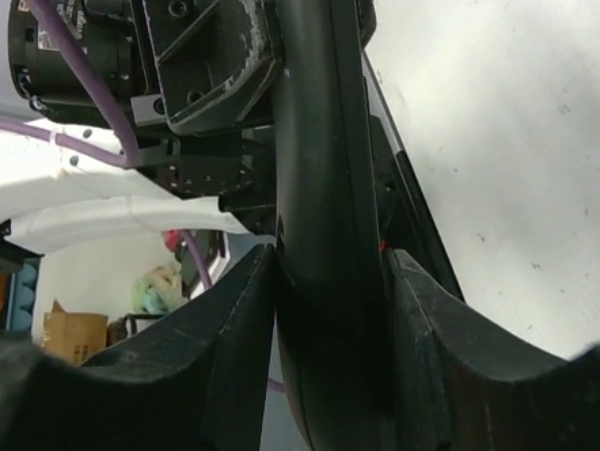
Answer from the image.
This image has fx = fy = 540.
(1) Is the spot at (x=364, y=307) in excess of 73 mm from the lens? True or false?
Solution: true
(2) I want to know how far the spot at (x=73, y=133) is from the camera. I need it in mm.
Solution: 355
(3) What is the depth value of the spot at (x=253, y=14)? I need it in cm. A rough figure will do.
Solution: 11
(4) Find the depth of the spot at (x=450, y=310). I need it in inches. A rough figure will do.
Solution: 4
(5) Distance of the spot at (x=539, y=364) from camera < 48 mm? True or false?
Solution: false
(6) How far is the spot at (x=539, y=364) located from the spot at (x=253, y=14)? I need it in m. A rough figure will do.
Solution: 0.08
